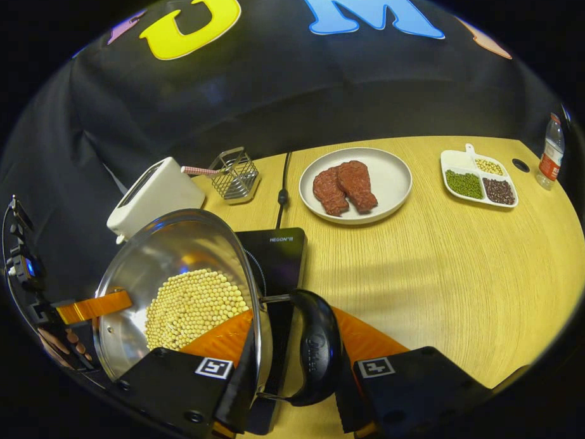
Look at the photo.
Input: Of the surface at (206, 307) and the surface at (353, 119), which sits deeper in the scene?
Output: The surface at (353, 119).
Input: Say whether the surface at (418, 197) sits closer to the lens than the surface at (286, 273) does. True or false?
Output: False.
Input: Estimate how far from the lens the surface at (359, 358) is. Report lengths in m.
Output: 0.068 metres.
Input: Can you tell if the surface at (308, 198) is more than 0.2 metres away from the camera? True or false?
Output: True.
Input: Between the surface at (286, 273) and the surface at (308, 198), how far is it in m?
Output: 0.180 metres.
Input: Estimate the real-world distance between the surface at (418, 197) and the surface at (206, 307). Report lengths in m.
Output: 0.353 metres.
